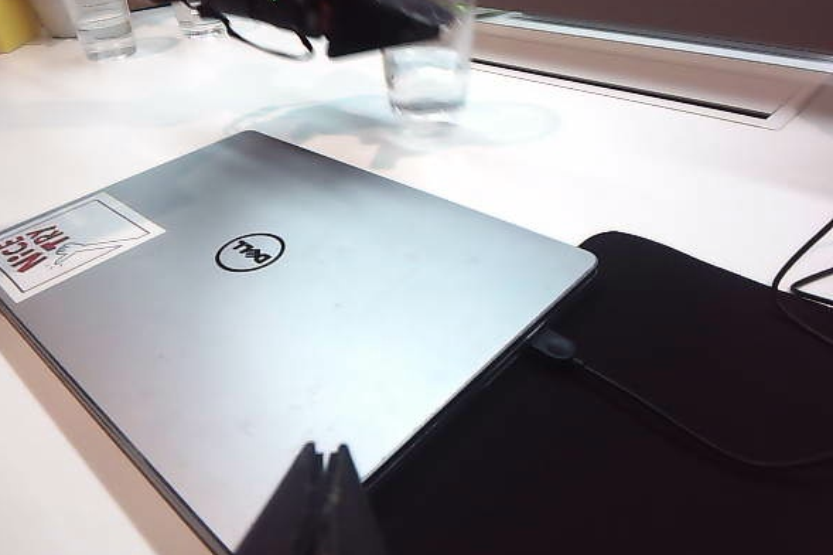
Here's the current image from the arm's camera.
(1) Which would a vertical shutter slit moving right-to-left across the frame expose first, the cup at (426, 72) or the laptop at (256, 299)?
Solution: The cup.
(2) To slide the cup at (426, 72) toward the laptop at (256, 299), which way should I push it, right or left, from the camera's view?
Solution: Left.
